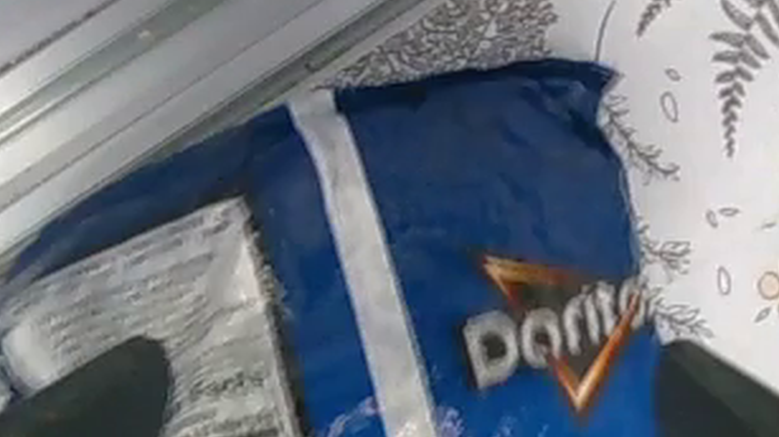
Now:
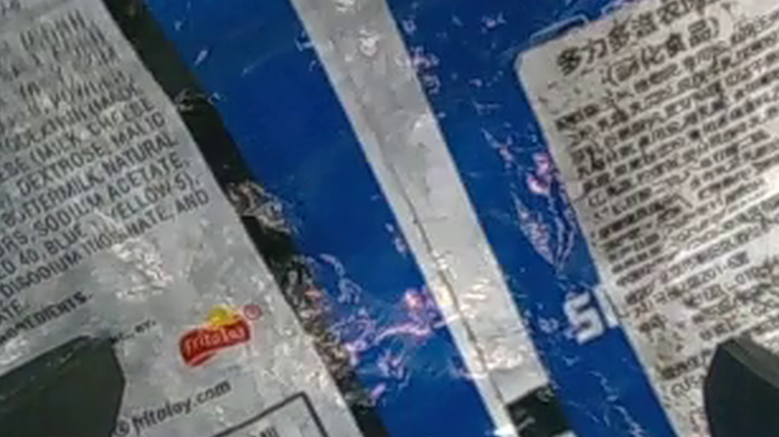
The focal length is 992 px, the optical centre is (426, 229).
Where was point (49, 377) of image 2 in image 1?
on the gripper
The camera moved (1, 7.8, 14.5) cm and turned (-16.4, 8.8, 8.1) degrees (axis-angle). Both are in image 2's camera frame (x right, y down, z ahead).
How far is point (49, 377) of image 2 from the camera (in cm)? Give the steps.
Same point in image 1: it moves with the camera, so can't triangulate
Depth ≈ 12.7 cm
